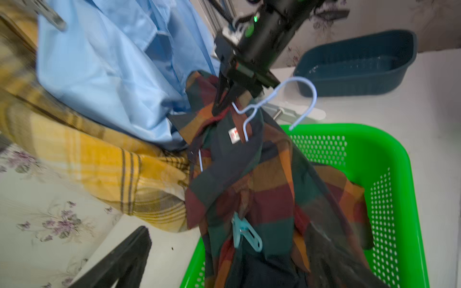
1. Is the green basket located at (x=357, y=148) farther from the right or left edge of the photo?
left
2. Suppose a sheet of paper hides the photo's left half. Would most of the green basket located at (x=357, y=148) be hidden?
no
